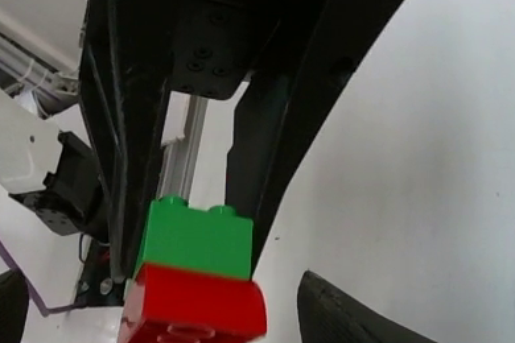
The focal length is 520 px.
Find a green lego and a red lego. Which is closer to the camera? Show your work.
Green lego: at (185, 238), depth ≈ 15.1 cm
Red lego: at (181, 317), depth ≈ 12.8 cm
Comparison: 12.8 < 15.1
Closer to the camera: red lego
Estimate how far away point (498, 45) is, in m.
0.397
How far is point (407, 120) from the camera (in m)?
0.425
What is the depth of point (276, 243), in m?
0.462
